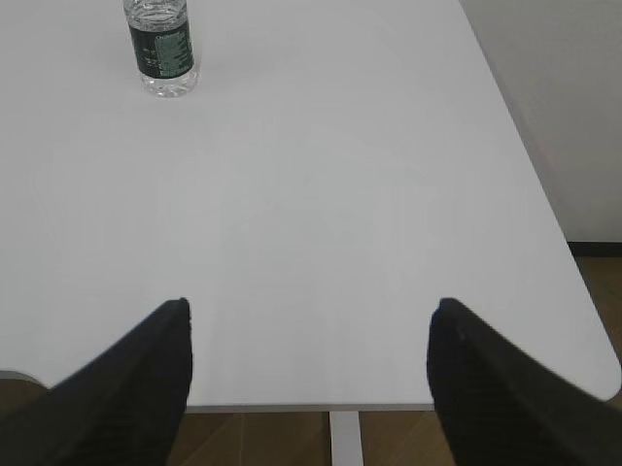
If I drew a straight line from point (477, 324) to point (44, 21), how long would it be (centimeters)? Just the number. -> 65
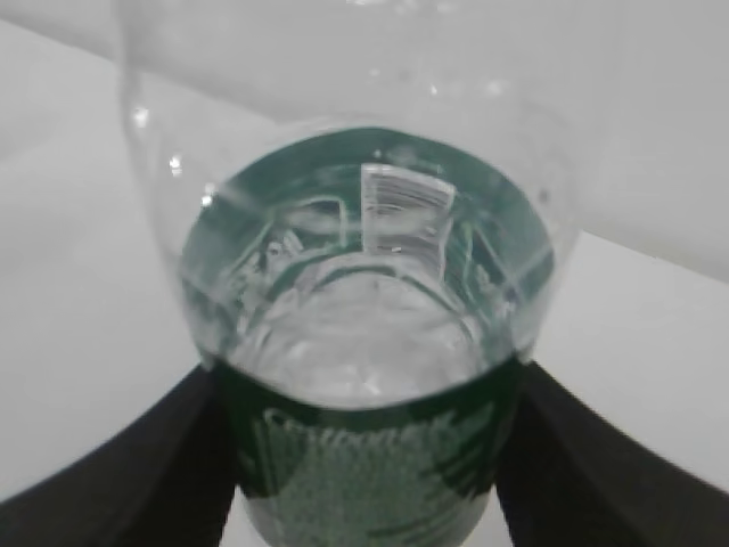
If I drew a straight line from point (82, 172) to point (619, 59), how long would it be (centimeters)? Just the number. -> 32
